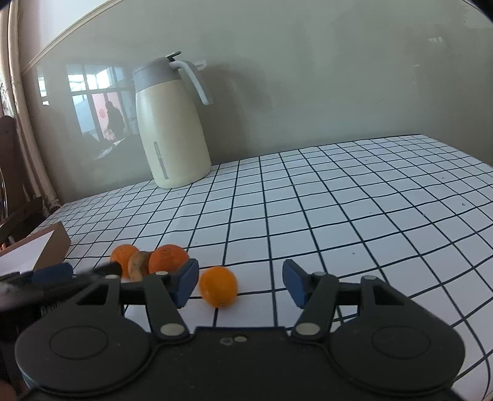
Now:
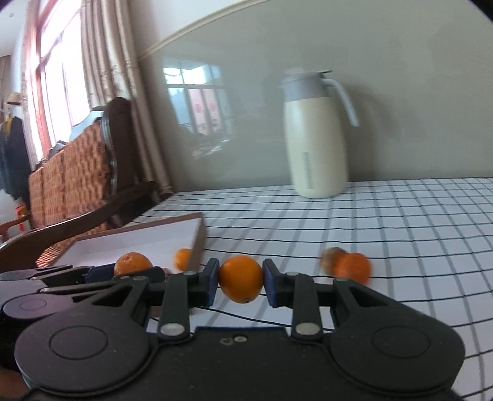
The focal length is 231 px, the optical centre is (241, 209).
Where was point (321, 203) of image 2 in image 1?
[178, 192]
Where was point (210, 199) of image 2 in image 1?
[85, 206]
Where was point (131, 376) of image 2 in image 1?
on the gripper
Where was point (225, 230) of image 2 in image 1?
[85, 236]
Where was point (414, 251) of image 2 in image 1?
[266, 230]
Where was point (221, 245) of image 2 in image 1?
[77, 251]
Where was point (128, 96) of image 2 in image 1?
[13, 114]
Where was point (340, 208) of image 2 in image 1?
[194, 194]
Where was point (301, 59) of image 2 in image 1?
[160, 48]
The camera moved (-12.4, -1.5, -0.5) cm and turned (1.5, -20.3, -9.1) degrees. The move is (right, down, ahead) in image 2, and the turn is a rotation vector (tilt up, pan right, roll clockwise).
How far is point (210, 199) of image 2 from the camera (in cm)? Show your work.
Same point in image 1: (85, 206)
Lens distortion: too large to triangulate
Estimated depth ≈ 64.0 cm
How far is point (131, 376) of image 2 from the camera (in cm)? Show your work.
Same point in image 1: it moves with the camera, so can't triangulate
Estimated depth ≈ 3.6 cm
